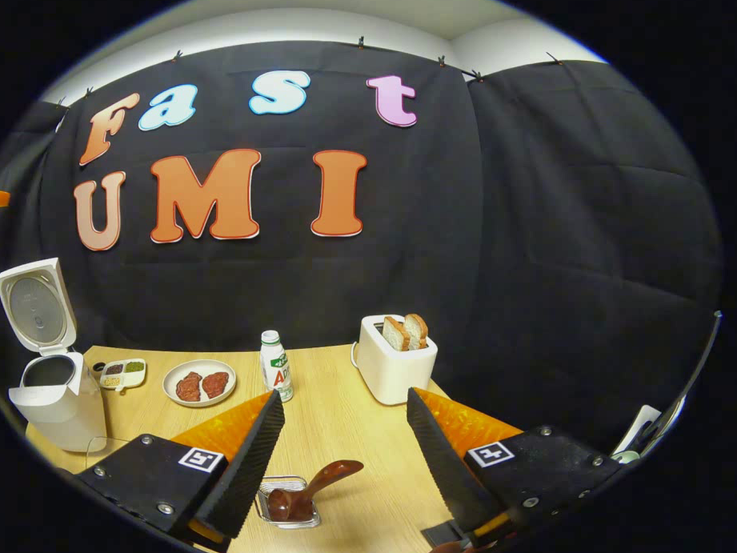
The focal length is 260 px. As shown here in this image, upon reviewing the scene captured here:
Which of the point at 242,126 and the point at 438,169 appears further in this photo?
the point at 438,169

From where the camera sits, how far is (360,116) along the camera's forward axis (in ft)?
2.381

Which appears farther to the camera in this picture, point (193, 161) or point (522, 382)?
point (522, 382)

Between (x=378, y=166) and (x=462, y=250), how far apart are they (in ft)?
1.563

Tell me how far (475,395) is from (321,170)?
1.085 metres

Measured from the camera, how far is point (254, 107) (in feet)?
1.885

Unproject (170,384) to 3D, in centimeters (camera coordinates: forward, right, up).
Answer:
(44.1, -49.0, -31.1)

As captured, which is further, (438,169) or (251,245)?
(438,169)

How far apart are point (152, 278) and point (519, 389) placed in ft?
4.261

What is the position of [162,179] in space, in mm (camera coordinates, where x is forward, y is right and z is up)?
(527, -610, 342)

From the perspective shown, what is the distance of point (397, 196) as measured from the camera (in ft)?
2.755

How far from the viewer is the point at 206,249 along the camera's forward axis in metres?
0.643

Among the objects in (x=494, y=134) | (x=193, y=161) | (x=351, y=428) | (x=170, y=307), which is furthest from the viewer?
(x=494, y=134)

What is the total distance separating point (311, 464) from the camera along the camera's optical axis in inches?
12.24

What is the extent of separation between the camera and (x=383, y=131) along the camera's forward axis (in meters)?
0.769

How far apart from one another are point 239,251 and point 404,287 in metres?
0.575

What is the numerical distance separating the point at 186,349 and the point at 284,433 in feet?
1.823

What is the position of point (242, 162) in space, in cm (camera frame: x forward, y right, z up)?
(61.4, -35.8, 38.6)

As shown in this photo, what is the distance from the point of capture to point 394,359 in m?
0.458

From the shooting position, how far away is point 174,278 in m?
0.625

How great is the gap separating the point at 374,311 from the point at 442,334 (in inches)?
12.40

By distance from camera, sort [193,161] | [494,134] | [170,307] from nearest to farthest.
1. [193,161]
2. [170,307]
3. [494,134]

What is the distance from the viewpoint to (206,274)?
0.659m
